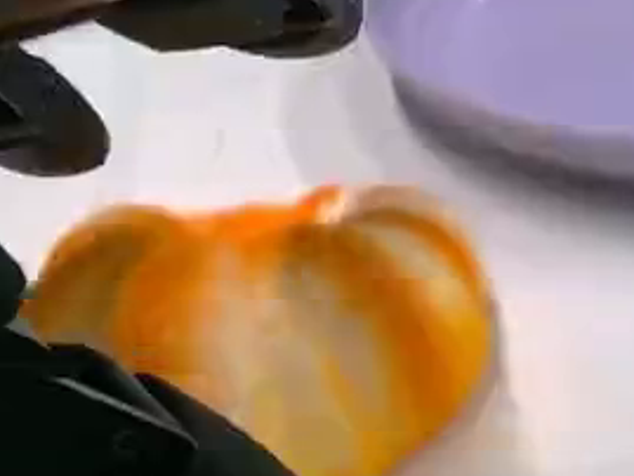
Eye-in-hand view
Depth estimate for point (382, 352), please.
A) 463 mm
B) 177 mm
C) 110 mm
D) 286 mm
B
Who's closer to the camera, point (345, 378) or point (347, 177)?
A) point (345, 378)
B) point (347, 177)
A
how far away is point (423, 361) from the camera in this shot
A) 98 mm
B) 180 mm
B
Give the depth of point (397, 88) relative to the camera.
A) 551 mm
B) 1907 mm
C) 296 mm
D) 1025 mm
C
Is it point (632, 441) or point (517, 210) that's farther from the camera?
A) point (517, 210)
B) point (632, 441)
A
